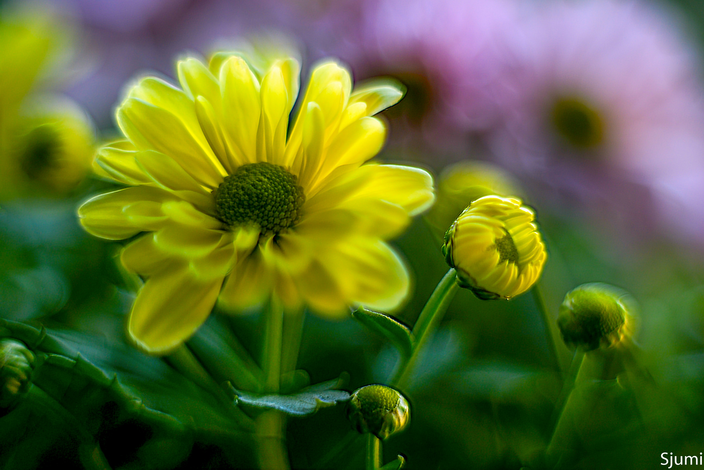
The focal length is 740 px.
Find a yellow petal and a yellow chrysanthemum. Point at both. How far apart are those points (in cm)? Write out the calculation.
Yellow petal: at (241, 105), depth ~ 9.8 cm
Yellow chrysanthemum: at (253, 194), depth ~ 9.7 cm
Offset across the image ~ 1.2 cm
Depth offset = 9.8 - 9.7 = 0.1 cm
Distance = sqrt(offset across the image**2 + depth offset**2) = sqrt(1.2**2 + 0.1**2) = 1.2 cm
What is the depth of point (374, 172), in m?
0.091
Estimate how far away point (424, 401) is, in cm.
12.7
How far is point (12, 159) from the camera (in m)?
0.127
